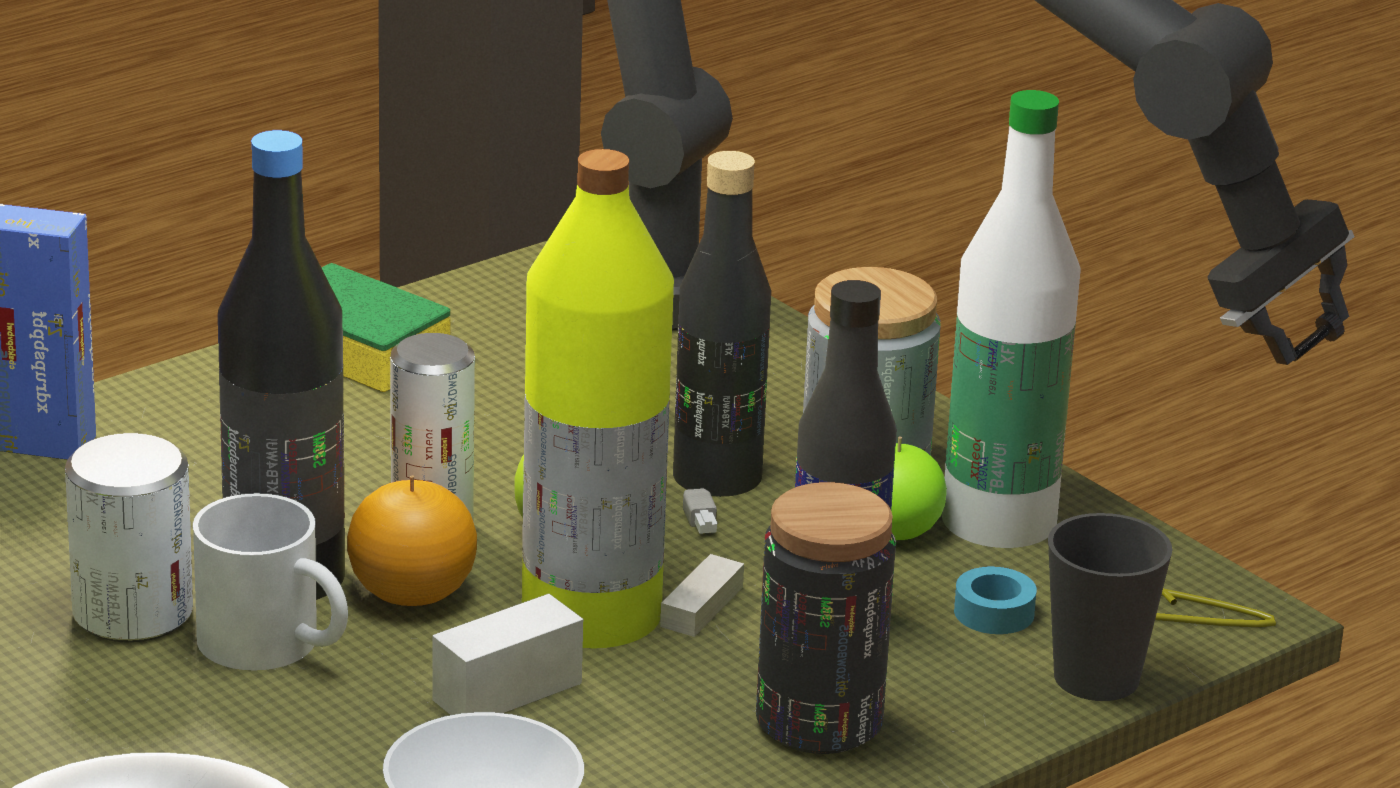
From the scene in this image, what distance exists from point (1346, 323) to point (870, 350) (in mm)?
2437

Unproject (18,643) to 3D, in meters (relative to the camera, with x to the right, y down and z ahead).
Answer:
(-0.417, 0.153, 2.305)

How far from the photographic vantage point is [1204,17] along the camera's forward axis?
7.889 feet

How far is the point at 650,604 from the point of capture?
2.331 meters

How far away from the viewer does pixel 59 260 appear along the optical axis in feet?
7.992

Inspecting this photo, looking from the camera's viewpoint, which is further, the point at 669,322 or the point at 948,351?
the point at 948,351

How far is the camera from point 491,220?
4.002 metres

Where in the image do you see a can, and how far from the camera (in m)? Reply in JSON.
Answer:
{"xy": [433, 413], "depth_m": 2.369}

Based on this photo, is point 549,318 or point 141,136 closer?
point 549,318

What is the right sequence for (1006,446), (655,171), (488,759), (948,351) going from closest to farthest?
(488,759) → (1006,446) → (655,171) → (948,351)

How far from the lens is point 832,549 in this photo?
216.0 centimetres

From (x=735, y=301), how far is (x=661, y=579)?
0.202 m

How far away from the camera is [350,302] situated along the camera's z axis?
264.0 centimetres

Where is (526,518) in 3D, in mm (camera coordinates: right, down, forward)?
(-107, 76, 2313)

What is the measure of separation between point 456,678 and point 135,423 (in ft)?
1.399

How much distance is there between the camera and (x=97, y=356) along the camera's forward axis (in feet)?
14.454

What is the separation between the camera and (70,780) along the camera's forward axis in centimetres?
214.8

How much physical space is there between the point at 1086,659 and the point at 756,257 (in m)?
0.356
